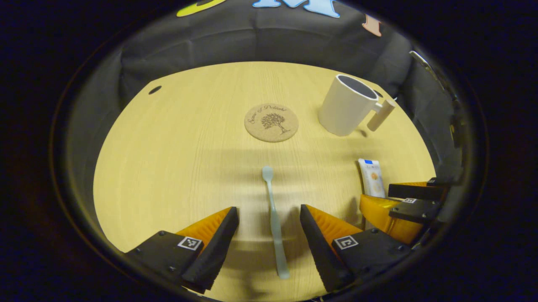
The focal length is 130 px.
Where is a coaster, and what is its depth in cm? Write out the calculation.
Position in the image: (271, 122)
Opposite edges: (244, 122), (298, 122)
Size in pixels = 298 − 244 = 54 px
True size ≈ 9.7 cm
Distance = focal length × true size ÷ size in pixels = 130 × 9.7 ÷ 54 = 23.4 cm
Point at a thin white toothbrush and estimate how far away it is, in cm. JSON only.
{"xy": [267, 177], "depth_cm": 18.0}
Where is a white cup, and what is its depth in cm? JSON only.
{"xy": [352, 99], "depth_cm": 15.4}
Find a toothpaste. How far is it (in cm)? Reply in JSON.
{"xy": [370, 169], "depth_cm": 17.6}
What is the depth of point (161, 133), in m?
0.21
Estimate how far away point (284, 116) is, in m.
0.24
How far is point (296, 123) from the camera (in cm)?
23.5
